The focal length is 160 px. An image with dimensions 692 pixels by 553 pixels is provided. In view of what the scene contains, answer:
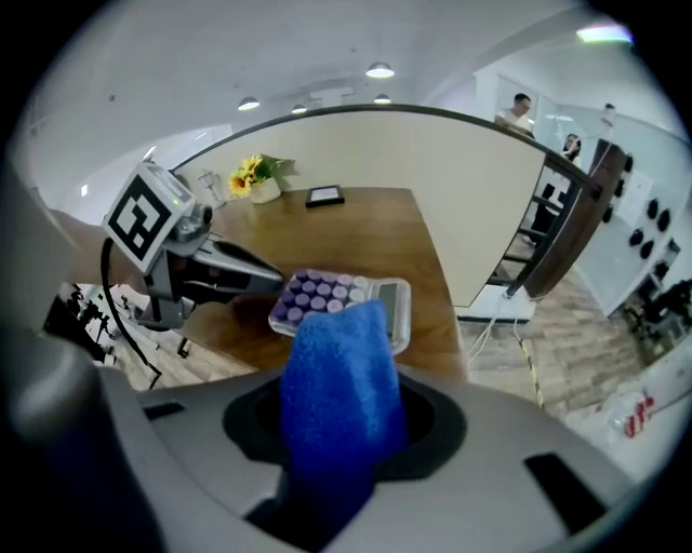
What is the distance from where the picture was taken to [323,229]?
0.349m

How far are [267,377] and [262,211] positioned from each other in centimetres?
55.3

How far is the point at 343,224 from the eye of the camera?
14.15 inches

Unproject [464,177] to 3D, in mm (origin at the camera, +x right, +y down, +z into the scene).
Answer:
(407, -357, 444)

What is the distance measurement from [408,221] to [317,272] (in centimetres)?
25.9

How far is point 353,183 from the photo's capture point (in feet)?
1.796

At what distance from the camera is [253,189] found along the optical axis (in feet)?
1.618

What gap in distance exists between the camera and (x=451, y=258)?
685 mm

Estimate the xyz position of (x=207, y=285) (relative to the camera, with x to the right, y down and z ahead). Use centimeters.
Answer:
(-15.2, 0.6, 14.5)

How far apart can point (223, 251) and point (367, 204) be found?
1.233ft

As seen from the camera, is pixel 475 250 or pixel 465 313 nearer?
pixel 475 250

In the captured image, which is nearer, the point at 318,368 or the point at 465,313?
the point at 318,368

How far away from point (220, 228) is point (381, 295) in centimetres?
56.1

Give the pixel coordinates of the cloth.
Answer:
(337, 395)

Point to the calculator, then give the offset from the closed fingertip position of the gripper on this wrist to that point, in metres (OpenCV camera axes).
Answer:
(337, 294), offset (-0.004, -0.036, 0.077)

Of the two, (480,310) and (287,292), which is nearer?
(287,292)

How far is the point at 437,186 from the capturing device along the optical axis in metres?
0.493

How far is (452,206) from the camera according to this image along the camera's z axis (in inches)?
20.78

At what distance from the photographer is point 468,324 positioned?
2.945ft
